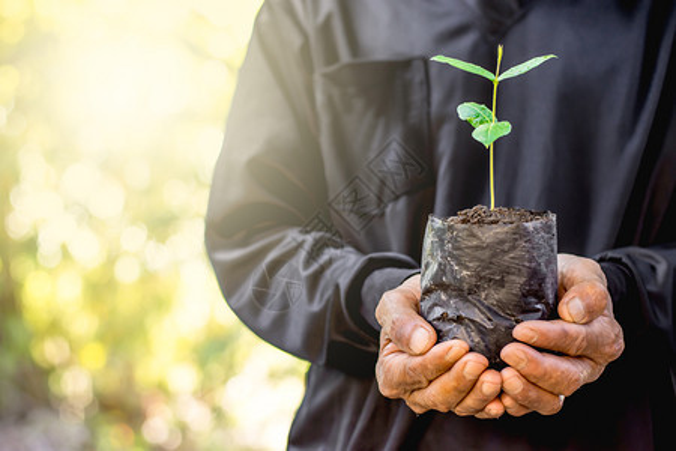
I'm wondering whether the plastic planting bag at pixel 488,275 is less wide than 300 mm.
yes

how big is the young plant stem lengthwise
134 mm

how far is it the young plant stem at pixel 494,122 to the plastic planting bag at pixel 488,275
119 mm

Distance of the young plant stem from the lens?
780 mm

